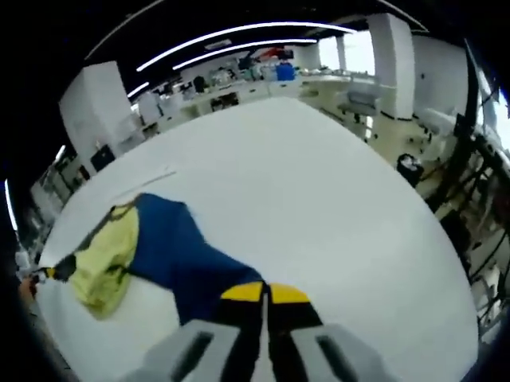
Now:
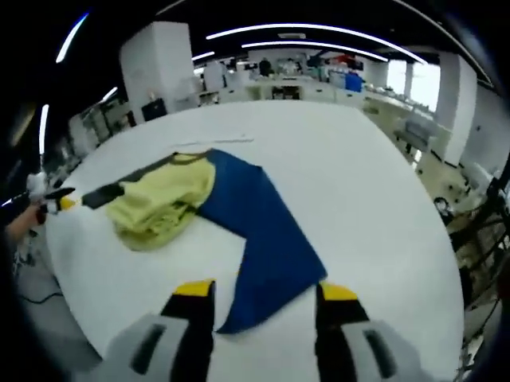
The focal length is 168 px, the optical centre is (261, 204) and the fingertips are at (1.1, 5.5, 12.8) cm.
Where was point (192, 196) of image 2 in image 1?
[121, 257]
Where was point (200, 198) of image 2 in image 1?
[129, 256]
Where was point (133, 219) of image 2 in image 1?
[85, 292]
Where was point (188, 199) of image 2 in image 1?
[119, 261]
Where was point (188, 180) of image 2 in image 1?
[120, 238]
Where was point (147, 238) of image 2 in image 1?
[101, 307]
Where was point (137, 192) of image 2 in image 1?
[82, 264]
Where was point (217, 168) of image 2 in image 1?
[140, 217]
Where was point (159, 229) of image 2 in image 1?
[104, 298]
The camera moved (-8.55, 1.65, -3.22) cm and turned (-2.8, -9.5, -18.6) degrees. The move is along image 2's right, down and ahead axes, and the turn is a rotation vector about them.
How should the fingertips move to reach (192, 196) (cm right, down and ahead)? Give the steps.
Match in image 1: (121, 257)
Lens distortion: too large to triangulate
Estimated depth ≈ 24.4 cm
Right of the camera ≈ -10.7 cm
Down from the camera ≈ -1.1 cm
Offset = (right, down, depth) - fingertips = (-10.7, -1.1, 24.4) - (1.1, 5.5, 12.8) = (-11.8, -6.6, 11.6) cm
Is that point where the fingertips would close? no
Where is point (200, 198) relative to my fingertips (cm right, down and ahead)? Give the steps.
Match in image 1: (129, 256)
Lens distortion: too large to triangulate
Estimated depth ≈ 25.1 cm
Right of the camera ≈ -9.6 cm
Down from the camera ≈ -0.9 cm
Offset = (right, down, depth) - fingertips = (-9.6, -0.9, 25.1) - (1.1, 5.5, 12.8) = (-10.7, -6.4, 12.3) cm
Is that point where the fingertips would close? no
